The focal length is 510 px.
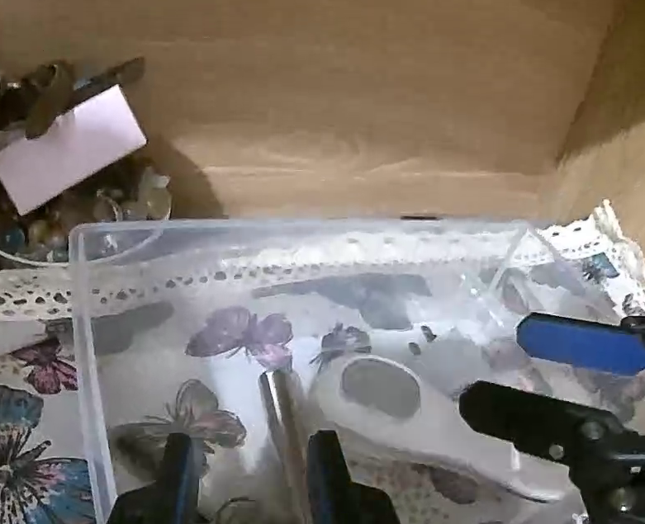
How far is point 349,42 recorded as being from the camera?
32.6 centimetres

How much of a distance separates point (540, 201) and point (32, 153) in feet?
1.602

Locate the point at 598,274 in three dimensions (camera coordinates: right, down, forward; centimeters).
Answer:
(26.0, 0.5, 42.8)

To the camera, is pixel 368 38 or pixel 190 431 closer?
pixel 190 431

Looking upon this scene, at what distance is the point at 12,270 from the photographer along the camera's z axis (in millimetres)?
201

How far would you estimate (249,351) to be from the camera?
25.0 cm

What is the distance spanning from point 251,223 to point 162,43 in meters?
0.142

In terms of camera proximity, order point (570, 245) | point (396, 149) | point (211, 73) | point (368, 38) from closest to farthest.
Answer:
point (211, 73) → point (368, 38) → point (396, 149) → point (570, 245)

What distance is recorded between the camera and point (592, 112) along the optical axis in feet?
1.467

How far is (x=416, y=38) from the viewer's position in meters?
0.346

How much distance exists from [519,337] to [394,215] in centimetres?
25.6

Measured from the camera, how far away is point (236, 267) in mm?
292

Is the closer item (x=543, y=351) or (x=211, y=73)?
(x=543, y=351)

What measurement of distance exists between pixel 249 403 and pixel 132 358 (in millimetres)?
60

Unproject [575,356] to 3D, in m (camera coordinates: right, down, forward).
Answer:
(0.100, 0.034, 0.179)

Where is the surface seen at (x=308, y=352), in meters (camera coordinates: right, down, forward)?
(-0.007, 0.047, 0.261)

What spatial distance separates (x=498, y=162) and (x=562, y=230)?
8.9 centimetres

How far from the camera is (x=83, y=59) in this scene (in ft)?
0.831

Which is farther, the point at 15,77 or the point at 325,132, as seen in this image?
the point at 325,132

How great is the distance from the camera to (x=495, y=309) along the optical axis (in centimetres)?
34.1

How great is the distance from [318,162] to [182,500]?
315 mm

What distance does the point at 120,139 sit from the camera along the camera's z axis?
224 millimetres

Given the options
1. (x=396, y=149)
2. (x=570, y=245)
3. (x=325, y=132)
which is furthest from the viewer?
(x=570, y=245)
